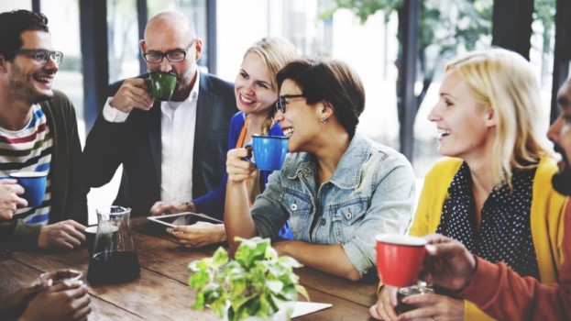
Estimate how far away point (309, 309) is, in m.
1.37
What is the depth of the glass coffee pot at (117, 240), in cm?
157.0
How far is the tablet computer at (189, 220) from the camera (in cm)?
212.9
